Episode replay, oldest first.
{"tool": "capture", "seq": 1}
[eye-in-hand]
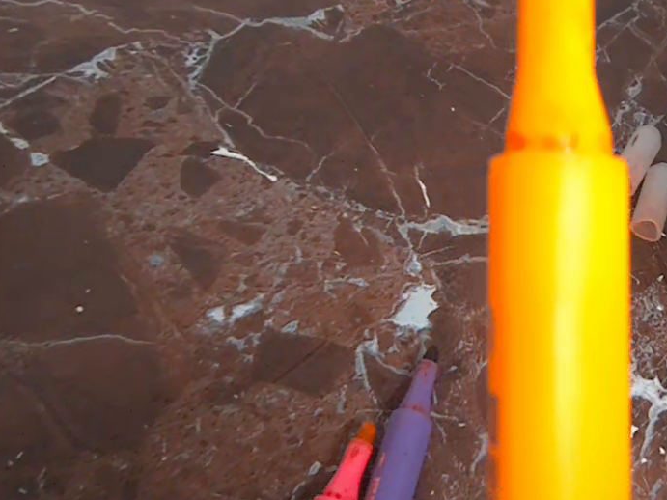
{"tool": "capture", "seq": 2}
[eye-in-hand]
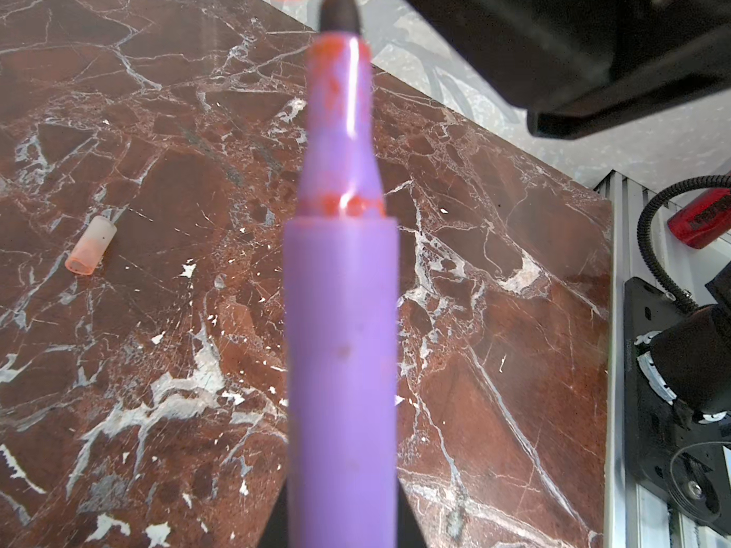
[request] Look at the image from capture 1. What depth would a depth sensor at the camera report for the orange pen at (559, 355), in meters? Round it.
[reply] 0.06 m
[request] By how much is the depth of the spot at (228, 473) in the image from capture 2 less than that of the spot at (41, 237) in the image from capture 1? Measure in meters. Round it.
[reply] 0.09 m
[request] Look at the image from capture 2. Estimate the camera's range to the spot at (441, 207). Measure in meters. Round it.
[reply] 0.37 m
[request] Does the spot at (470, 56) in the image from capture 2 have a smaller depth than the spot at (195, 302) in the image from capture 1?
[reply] Yes
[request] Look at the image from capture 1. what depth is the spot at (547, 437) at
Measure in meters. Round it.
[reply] 0.06 m
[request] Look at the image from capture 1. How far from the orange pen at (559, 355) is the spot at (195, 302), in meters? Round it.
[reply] 0.22 m
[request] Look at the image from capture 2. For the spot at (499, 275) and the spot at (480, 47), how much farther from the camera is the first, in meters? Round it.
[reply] 0.27 m
